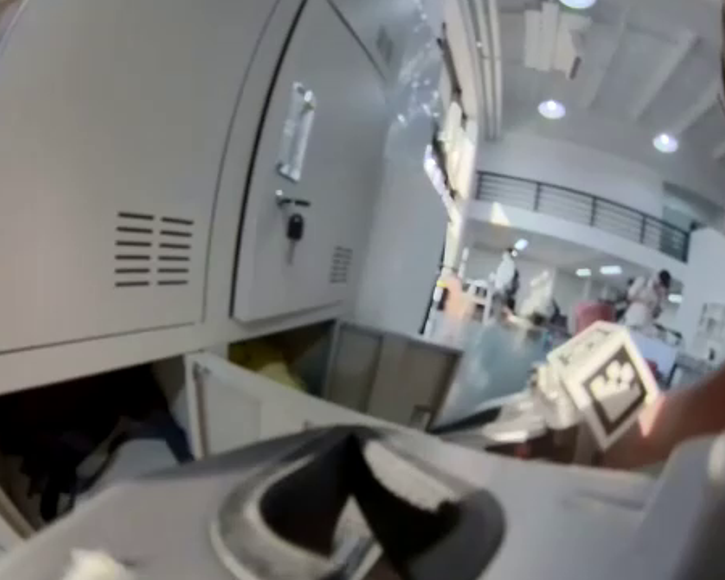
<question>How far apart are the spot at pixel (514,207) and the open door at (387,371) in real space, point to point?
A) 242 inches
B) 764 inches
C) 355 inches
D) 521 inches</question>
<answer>A</answer>
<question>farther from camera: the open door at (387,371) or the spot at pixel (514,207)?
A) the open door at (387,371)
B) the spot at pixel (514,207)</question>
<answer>B</answer>
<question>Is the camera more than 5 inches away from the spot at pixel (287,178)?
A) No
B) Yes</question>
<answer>B</answer>
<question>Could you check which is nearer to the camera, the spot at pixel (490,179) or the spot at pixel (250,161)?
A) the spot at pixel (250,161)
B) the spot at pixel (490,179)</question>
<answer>A</answer>
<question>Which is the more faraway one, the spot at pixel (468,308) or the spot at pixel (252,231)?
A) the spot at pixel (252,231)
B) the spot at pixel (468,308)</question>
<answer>B</answer>
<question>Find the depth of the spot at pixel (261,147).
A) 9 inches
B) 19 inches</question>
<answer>A</answer>
